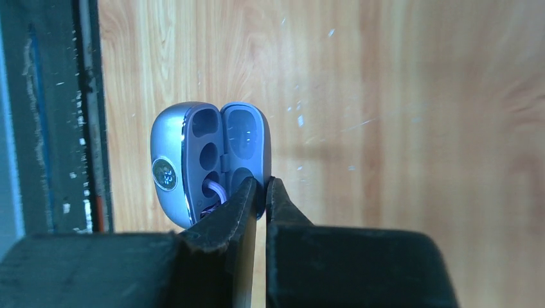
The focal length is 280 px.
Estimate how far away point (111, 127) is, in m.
0.291
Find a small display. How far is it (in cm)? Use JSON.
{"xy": [163, 169], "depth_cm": 12.8}
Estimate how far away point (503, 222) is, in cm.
18.2
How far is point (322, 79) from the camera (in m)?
0.214
